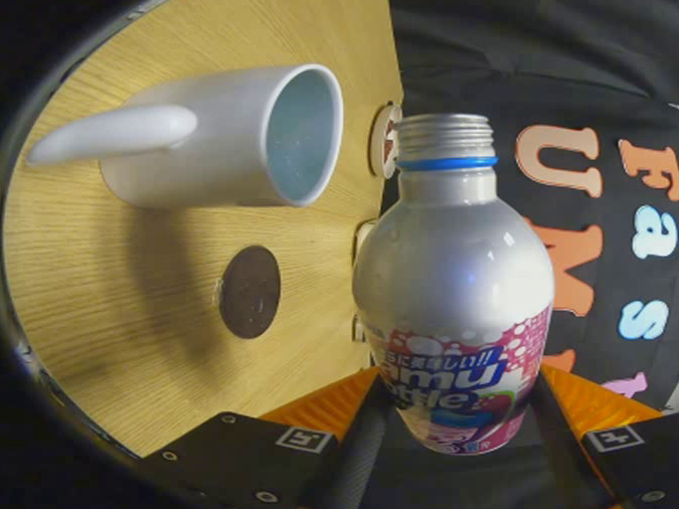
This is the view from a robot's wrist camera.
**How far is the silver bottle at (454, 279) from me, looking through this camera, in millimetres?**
~81mm

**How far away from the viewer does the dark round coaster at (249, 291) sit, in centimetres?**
~29.1cm

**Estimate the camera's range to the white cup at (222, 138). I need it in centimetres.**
~12.5cm

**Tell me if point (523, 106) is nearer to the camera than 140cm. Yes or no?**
yes

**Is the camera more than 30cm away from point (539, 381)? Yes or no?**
no

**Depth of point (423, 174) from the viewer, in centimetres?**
~8.8cm

